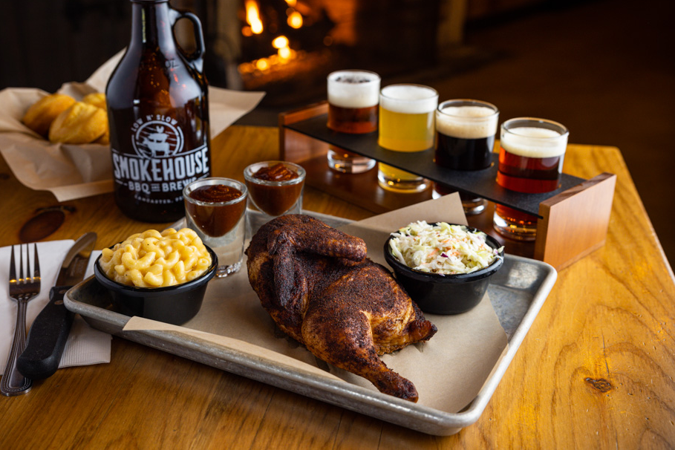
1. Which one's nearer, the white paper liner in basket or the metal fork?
metal fork
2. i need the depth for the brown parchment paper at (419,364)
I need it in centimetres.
67.6
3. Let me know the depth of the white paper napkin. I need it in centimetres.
75.2
